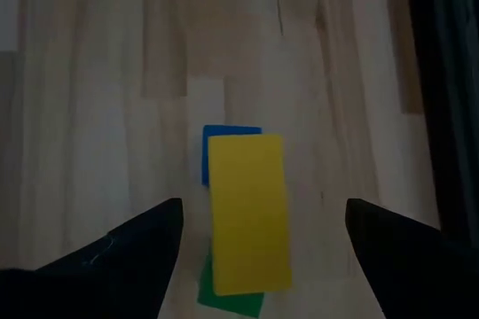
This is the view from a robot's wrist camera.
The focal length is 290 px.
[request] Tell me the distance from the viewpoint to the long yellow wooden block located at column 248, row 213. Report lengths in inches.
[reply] Roughly 4.5 in
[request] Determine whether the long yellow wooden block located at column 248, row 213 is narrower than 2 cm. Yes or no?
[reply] No
